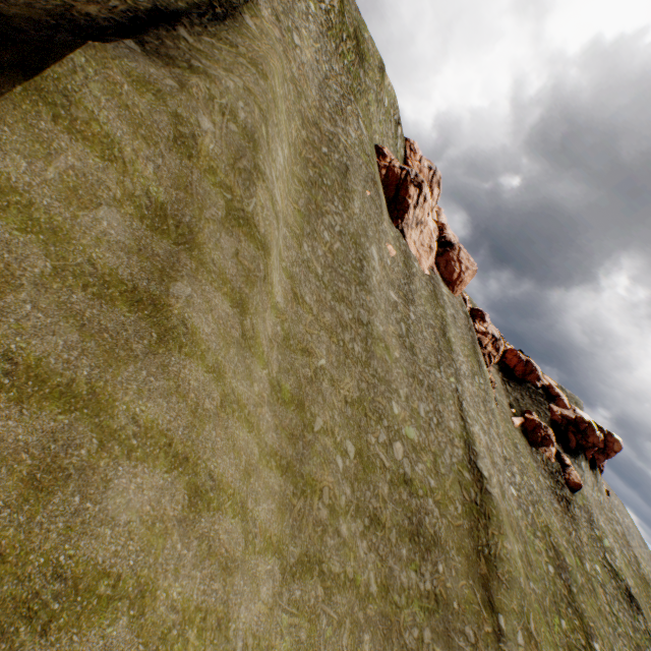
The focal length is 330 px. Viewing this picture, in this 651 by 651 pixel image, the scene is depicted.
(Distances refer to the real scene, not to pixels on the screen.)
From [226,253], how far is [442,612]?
2526 centimetres

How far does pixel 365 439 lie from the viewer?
22094mm

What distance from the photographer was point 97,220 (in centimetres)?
963

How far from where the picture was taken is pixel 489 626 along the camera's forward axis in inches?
900

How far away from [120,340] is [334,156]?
29055 millimetres

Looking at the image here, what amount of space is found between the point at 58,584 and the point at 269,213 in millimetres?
15103

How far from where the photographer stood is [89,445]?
768 centimetres

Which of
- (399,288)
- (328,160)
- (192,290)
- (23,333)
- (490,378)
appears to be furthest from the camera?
(490,378)

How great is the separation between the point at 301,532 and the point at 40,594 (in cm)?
1085

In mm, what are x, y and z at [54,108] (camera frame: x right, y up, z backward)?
(-7671, 6145, -9211)

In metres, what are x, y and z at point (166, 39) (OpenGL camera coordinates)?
(-7.19, 12.93, -14.70)

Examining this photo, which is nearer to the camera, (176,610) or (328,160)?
(176,610)

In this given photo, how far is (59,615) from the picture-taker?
21.2 feet

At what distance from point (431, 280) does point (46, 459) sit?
44.8 meters

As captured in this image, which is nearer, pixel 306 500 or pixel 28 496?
pixel 28 496

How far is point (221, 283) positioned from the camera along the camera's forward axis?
1309 cm

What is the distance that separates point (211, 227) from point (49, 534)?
415 inches

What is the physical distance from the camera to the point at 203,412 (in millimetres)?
10805

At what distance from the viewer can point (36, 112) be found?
883 cm

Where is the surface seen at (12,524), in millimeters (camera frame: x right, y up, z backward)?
(-6070, -3859, -6316)

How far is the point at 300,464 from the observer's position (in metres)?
16.6

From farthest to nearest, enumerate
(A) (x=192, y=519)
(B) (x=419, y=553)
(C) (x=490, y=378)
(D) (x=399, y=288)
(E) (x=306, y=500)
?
(C) (x=490, y=378) → (D) (x=399, y=288) → (B) (x=419, y=553) → (E) (x=306, y=500) → (A) (x=192, y=519)

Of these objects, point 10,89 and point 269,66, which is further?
point 269,66
